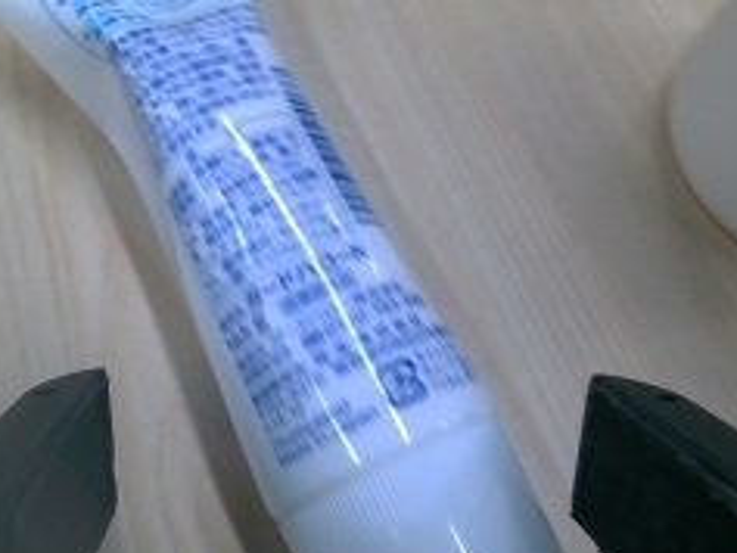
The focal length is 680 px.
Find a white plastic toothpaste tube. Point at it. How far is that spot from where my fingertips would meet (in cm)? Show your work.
Where the fingertips would meet: pixel (338, 411), depth: about 11.2 cm
White plastic toothpaste tube: pixel (393, 486), depth: about 8.9 cm
Forward = object depth - fingertip depth = 8.9 - 11.2 = -2.3 cm
Right of the fingertips: about 0.5 cm
Down from the fingertips: about 0.9 cm
Distance = sqrt(forward^2 + right^2 + down^2) = sqrt((-2.3)^2 + 0.5^2 + 0.9^2) = 2.5 cm
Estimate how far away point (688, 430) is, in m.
0.078
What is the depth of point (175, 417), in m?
0.132
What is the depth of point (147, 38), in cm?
10.9
